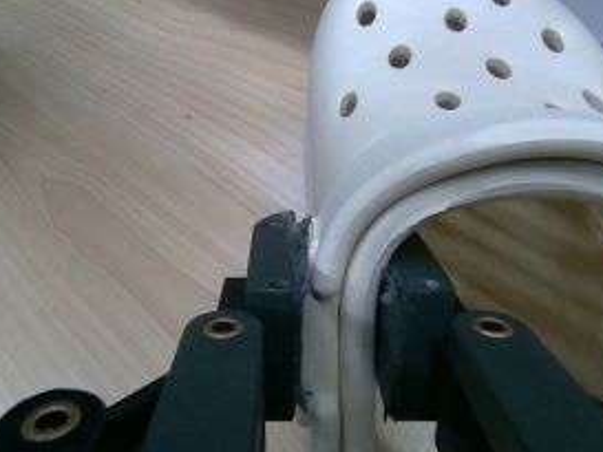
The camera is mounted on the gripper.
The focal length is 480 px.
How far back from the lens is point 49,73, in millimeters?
about 283 mm
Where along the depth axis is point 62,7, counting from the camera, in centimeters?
about 31.2 cm
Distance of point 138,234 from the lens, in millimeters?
about 213 mm
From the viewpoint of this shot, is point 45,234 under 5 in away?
no
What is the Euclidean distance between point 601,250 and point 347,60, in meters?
about 0.112 m
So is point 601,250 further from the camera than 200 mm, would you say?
no
